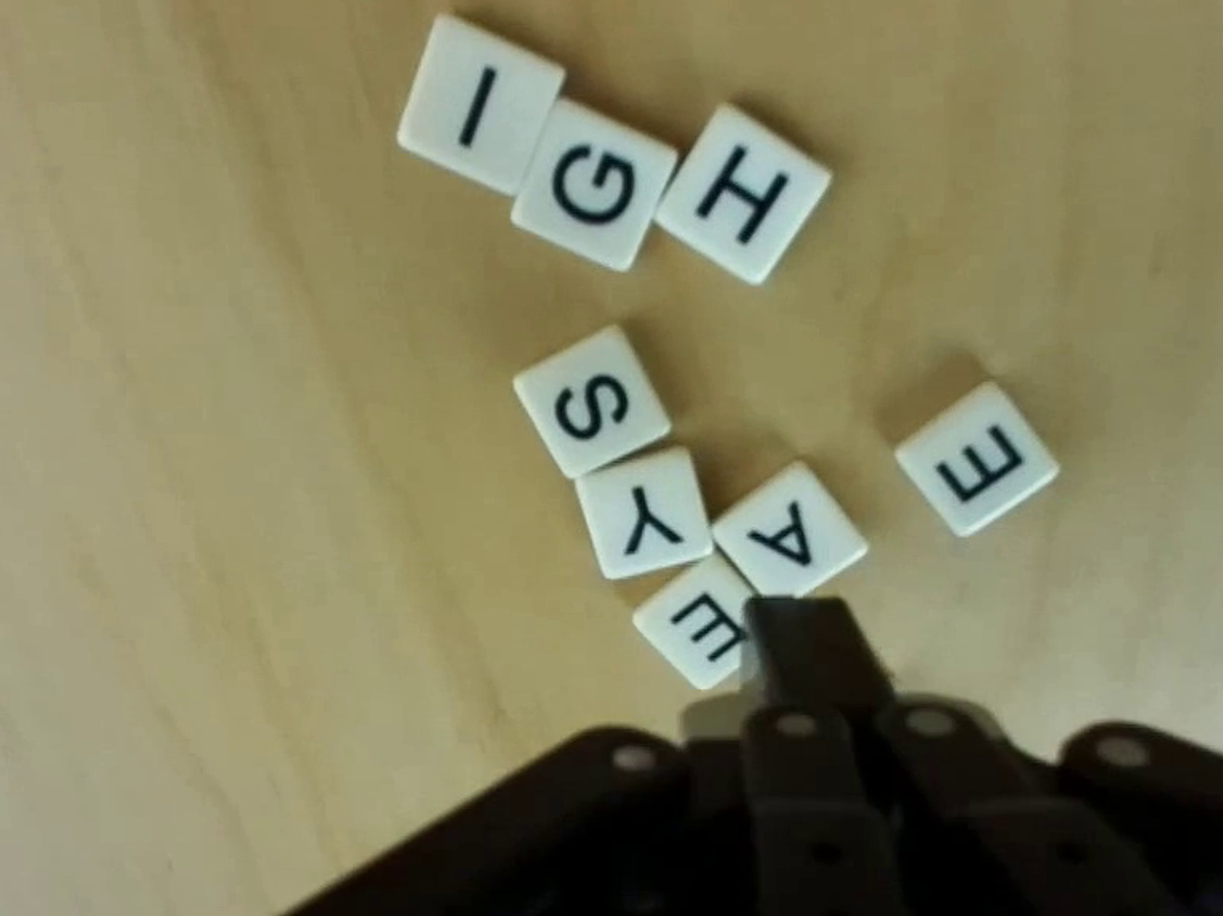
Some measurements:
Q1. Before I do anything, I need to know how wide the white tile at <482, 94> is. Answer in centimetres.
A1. 1.9 centimeters

